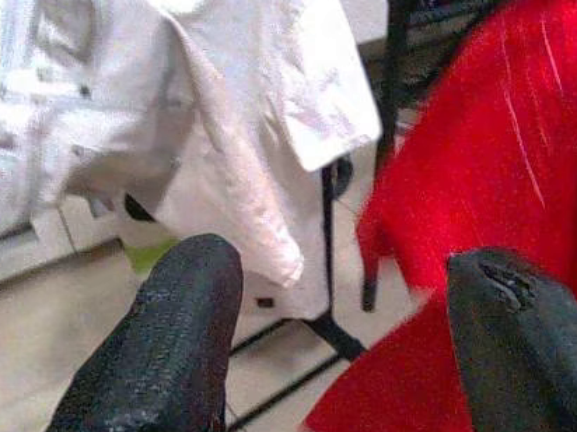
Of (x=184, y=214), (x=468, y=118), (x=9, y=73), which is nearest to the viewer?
(x=468, y=118)

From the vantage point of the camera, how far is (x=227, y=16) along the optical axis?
60.1 cm

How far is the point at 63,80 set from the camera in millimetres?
496

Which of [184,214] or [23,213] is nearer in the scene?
[23,213]

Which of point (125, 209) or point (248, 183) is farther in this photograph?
point (125, 209)

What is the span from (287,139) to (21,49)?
10.33 inches

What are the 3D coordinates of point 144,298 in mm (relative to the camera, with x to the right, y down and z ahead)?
(-19, 11, 77)

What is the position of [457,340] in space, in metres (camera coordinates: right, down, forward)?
(0.028, 0.021, 0.094)

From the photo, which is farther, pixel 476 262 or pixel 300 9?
pixel 300 9

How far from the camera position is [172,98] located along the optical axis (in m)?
0.56

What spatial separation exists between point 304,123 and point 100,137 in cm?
20.8

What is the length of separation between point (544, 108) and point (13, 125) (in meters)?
0.43

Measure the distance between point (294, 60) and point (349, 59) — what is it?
0.06 meters

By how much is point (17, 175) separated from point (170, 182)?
18.8cm

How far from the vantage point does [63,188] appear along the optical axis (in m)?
0.53

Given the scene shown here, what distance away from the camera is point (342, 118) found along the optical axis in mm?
609

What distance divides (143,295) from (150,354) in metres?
0.01

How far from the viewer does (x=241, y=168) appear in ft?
1.94

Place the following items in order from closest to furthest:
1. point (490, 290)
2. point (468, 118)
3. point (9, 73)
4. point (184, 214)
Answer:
point (490, 290) < point (468, 118) < point (9, 73) < point (184, 214)

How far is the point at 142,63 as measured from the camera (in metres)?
0.51

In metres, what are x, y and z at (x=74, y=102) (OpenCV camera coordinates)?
(-0.186, -0.099, 0.497)

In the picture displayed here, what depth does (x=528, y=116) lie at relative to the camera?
0.20 metres

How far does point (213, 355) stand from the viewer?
0.07 metres
